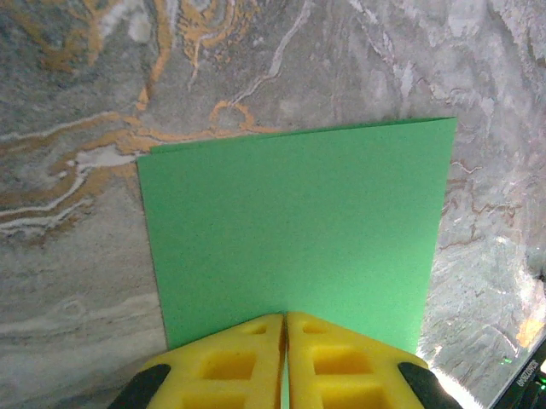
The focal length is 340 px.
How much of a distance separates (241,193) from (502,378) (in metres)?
0.33

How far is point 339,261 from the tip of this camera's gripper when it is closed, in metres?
0.03

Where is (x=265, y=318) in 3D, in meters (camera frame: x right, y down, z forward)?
(-0.003, 0.028, 0.084)

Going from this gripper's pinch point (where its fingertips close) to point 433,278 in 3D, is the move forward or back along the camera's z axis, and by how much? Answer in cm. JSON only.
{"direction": "forward", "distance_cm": 5.4}

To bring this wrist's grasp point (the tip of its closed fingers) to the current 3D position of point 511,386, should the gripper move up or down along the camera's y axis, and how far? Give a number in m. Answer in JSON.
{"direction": "down", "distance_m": 0.141}

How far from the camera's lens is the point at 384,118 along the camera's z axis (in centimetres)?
9.8

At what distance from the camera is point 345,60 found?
0.08m

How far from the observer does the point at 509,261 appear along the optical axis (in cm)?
21.1

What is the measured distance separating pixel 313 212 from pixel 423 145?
0.05m

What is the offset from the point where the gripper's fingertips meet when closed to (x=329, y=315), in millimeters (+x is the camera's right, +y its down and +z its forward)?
(15, -1, 10)

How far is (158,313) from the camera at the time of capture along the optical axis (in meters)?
0.07

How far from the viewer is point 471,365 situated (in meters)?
0.22

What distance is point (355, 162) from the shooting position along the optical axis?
0.09 metres

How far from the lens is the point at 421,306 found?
14.1 cm

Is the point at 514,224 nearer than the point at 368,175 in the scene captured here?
No

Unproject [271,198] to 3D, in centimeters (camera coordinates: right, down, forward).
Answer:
(-0.1, -0.2, 7.8)

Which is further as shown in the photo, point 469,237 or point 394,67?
point 469,237

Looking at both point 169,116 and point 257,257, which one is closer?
point 169,116

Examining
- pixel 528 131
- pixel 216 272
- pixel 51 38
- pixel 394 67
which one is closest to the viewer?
pixel 51 38

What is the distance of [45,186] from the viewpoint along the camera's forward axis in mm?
51

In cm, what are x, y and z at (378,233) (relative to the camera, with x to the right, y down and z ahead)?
(3.2, 0.9, 10.7)

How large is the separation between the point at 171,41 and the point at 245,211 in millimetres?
36

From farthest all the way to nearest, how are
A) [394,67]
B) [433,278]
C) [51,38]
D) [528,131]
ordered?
[528,131] > [433,278] > [394,67] > [51,38]

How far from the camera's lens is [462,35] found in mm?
112

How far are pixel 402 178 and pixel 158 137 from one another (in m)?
0.08

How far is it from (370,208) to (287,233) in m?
0.03

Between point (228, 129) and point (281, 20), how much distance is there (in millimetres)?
25
